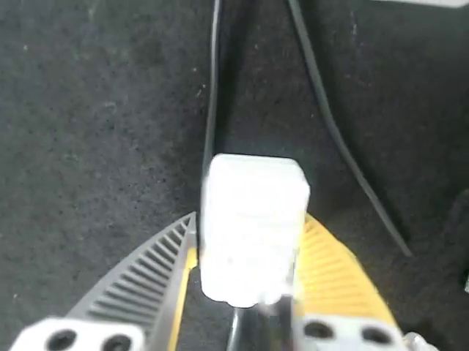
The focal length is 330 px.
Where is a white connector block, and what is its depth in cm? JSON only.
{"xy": [254, 195], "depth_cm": 9.6}
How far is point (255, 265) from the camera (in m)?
0.11
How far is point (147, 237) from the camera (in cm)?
12.7
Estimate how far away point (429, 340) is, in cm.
14.3
